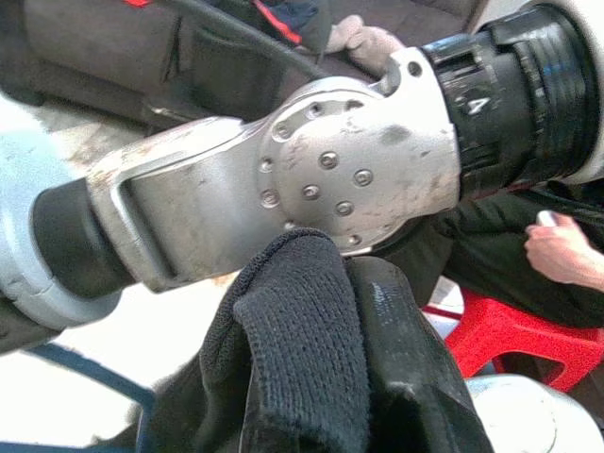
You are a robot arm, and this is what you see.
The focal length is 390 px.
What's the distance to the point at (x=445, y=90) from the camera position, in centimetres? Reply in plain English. Seen from the camera, the point at (x=445, y=90) lies at a depth of 11.6 cm.
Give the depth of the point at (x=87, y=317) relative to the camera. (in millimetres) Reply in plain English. Measured from the camera, the point at (x=87, y=317) is 140 mm away.
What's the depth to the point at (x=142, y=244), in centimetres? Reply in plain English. Relative to the camera, the point at (x=142, y=244) sits at a depth of 12.7 cm.
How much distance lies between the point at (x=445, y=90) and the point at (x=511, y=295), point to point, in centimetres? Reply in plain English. Between the point at (x=445, y=90) and the point at (x=511, y=295), the distance is 76.2 cm.
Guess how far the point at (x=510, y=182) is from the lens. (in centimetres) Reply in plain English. In this image, the depth of the point at (x=510, y=182) is roughly 13.2 cm.
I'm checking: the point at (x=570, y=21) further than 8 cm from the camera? yes
